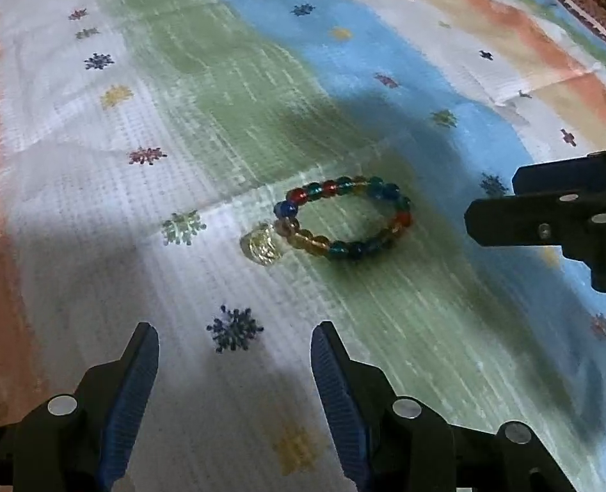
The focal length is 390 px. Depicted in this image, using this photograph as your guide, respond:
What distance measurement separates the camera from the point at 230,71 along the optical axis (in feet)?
0.845

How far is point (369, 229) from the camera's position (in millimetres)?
206

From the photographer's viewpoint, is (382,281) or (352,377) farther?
(382,281)

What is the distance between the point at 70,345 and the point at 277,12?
1.046ft

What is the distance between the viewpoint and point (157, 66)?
0.251 meters

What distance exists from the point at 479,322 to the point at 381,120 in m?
0.143

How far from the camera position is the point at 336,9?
33.0cm

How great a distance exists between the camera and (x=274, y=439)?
14.6cm

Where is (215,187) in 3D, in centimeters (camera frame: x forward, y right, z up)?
(20.4, -4.6, 3.1)

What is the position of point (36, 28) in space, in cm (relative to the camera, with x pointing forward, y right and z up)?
(26.7, -24.4, 21.0)

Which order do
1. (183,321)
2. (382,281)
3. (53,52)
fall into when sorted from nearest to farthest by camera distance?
(183,321) → (382,281) → (53,52)

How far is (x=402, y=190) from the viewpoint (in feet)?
0.735

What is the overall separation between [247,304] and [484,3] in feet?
1.733

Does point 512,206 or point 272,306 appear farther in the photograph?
point 272,306

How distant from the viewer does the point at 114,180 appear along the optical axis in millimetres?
195

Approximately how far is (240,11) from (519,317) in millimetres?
325

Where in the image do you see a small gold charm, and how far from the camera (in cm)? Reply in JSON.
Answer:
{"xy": [262, 245], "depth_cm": 19.1}

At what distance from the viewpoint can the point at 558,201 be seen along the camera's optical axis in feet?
0.373

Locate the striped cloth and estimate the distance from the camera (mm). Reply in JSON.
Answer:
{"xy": [34, 198], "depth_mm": 180}
